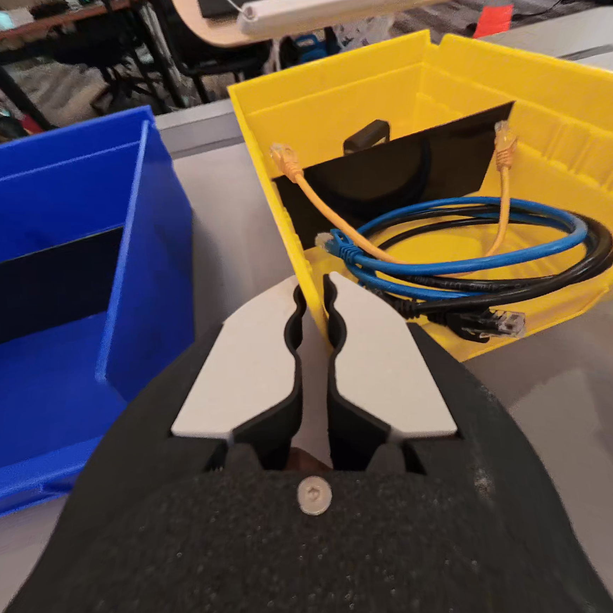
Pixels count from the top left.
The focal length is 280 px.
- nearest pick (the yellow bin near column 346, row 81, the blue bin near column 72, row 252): The blue bin
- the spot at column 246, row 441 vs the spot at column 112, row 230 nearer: The spot at column 246, row 441
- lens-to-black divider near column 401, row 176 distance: 22.4 centimetres
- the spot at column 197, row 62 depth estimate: 144.4 centimetres
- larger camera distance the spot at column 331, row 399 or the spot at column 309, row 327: The spot at column 309, row 327
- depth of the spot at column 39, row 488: 15.0 centimetres
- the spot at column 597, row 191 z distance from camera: 17.0 centimetres
